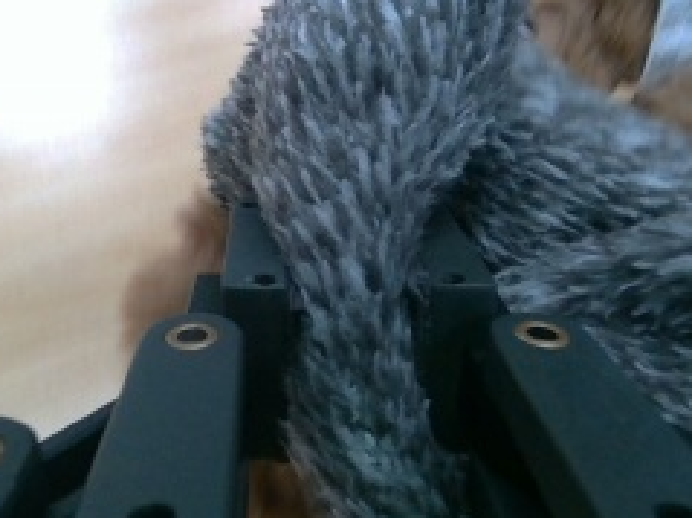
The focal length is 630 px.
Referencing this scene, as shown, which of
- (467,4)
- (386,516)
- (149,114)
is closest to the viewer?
(386,516)

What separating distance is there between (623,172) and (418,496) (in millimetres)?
71

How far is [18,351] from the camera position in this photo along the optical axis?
0.647 ft

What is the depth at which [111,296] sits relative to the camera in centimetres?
21.7

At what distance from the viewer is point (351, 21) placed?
3.78 inches

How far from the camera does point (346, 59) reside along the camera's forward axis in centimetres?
9.4

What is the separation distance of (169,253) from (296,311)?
0.16 metres

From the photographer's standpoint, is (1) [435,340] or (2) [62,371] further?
(2) [62,371]

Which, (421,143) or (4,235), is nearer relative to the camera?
(421,143)

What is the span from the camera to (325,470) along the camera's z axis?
7.9 centimetres

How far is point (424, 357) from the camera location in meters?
0.09

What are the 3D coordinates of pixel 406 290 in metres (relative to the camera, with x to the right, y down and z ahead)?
(0.008, 0.004, 0.087)

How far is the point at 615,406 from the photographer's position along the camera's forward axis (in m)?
0.07

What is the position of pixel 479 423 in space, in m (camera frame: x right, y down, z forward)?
(0.016, 0.021, 0.081)

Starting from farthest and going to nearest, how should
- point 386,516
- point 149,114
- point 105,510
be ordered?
point 149,114, point 386,516, point 105,510

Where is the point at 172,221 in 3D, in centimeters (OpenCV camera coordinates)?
(-6.9, -1.5, 24.3)

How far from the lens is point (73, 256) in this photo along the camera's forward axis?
0.22 meters

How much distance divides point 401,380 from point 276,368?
17mm

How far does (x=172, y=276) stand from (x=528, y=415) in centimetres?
18.2

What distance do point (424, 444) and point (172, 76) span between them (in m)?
0.26

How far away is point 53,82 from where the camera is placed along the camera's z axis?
0.920 feet

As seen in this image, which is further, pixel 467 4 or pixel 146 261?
pixel 146 261

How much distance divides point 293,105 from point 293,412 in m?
0.04
